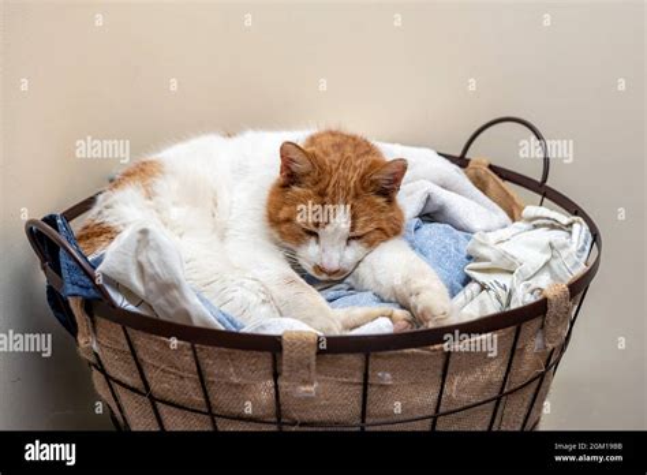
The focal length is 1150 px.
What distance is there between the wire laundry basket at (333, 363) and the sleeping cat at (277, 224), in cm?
24.8 centimeters

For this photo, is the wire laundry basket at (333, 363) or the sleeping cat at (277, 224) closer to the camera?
the wire laundry basket

